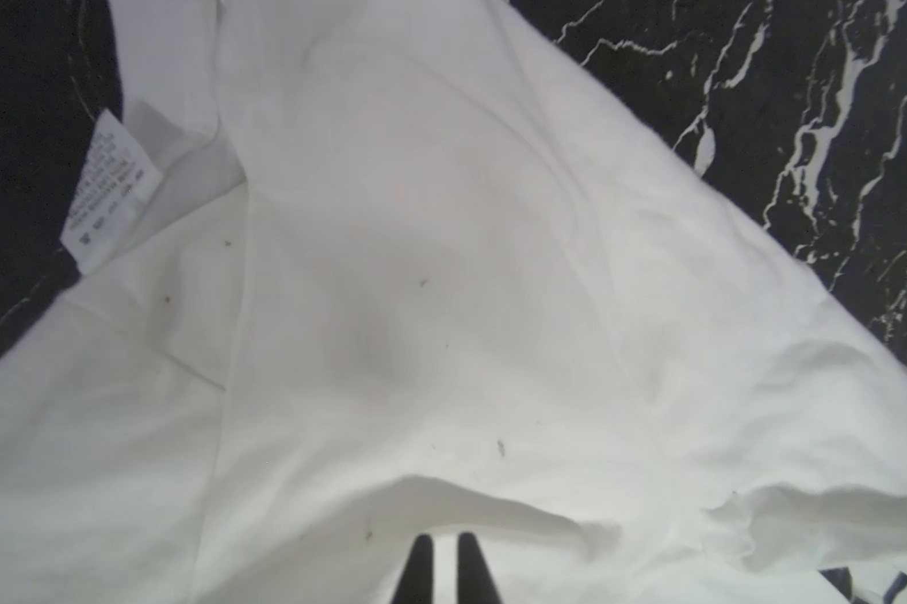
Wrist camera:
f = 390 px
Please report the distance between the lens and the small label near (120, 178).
That's 10.2 cm.
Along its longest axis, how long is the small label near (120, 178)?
close to 3.5 cm
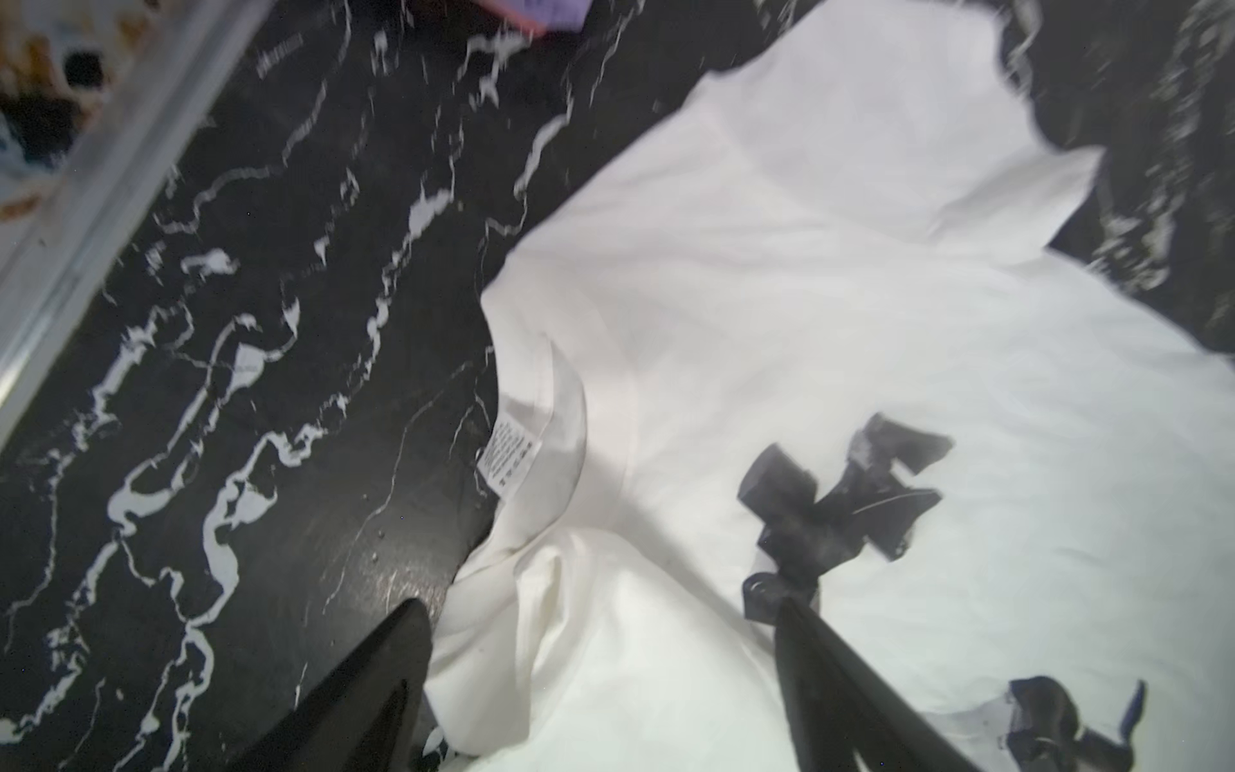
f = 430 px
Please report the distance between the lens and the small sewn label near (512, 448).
That's 20.4 cm.
